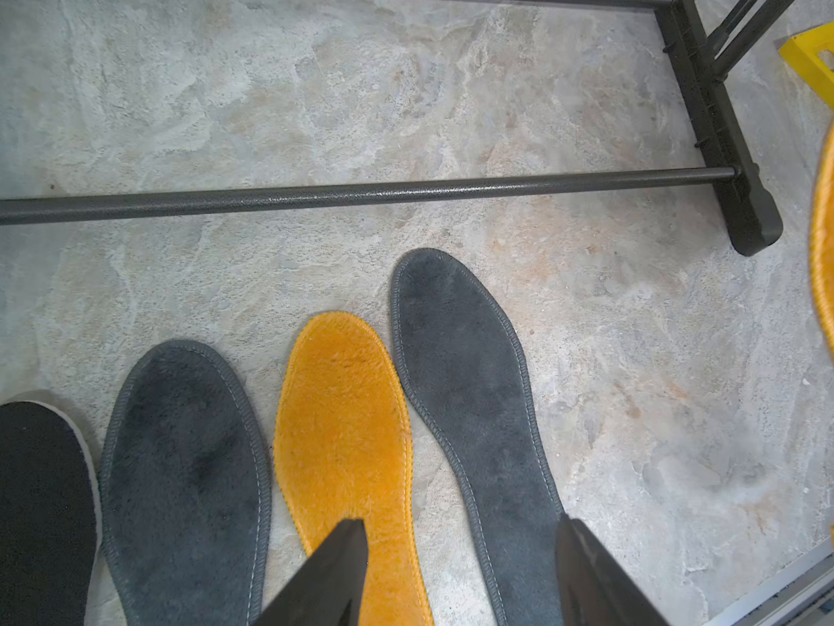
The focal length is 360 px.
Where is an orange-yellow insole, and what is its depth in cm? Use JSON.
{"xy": [343, 441], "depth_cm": 22.0}
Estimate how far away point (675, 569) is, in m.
0.25
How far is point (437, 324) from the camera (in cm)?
24.8
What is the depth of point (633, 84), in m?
0.35
